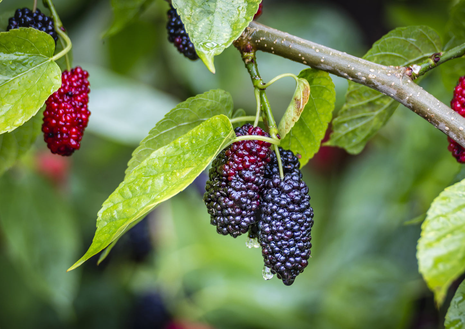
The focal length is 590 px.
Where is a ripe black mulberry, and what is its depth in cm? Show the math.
Location: (237, 183)
Endpoints: (223, 234), (251, 125)
Span in pixels = sqrt((251 - 223)**2 + (234 - 125)**2) = 113 px
True span ~ 2.6 cm
Distance = focal length * true span / span in pixels = 590 * 2.6 / 113 = 13.6 cm
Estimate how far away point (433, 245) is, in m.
0.127
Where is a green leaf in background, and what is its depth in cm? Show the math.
Location: (158, 179)
Endpoints: (68, 270), (228, 119)
Span in pixels = sqrt((228 - 68)**2 + (270 - 119)**2) = 220 px
True span ~ 4.6 cm
Distance = focal length * true span / span in pixels = 590 * 4.6 / 220 = 12.3 cm
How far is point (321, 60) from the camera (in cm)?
14.0
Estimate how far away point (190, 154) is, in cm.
12.6
